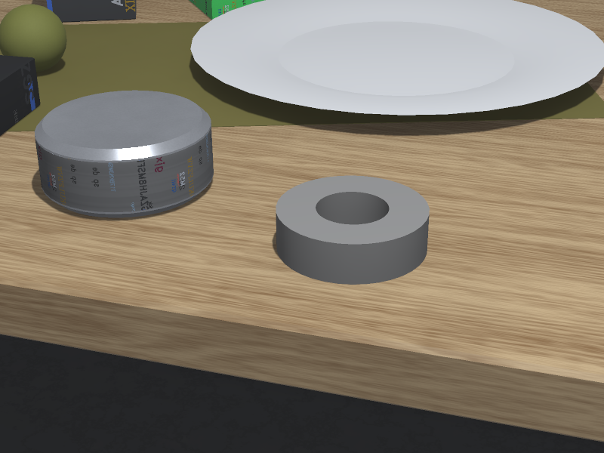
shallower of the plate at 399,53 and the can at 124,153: the can
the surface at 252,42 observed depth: 27.1 inches
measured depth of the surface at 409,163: 21.1 inches
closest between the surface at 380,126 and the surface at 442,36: the surface at 380,126
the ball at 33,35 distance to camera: 25.2 inches
